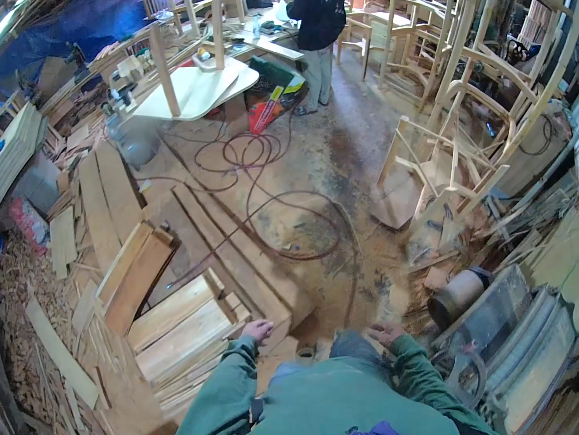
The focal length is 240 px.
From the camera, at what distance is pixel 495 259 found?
1.165 m

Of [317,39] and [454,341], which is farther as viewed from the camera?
[317,39]

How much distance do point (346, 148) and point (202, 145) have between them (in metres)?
1.205

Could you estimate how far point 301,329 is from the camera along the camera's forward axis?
4.113 feet

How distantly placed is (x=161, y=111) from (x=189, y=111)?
0.176 meters

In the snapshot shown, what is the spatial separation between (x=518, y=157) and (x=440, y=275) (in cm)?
107.9

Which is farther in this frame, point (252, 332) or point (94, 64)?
point (94, 64)

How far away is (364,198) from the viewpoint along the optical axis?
1.615m

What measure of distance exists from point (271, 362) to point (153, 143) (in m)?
1.882

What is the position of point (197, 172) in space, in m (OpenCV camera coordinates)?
(-0.688, -0.339, 1.705)

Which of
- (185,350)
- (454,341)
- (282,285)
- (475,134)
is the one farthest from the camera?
(475,134)

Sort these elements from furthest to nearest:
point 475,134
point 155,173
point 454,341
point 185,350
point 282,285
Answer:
point 475,134 → point 155,173 → point 282,285 → point 185,350 → point 454,341

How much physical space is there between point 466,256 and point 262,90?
6.083 feet

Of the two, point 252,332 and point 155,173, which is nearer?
point 252,332

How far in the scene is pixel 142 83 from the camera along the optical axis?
4.185 feet

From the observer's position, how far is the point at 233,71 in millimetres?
1157

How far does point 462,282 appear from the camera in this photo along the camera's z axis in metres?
0.987

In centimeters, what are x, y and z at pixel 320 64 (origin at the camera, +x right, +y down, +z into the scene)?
(24.9, -122.4, 165.2)

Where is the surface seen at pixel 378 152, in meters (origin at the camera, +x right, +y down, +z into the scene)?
(0.690, -0.501, 1.738)

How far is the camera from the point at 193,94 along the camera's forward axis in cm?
109.6

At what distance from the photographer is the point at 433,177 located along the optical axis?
4.289 ft

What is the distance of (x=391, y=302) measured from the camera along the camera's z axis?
130.5 cm

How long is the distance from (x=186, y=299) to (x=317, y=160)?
4.269 feet
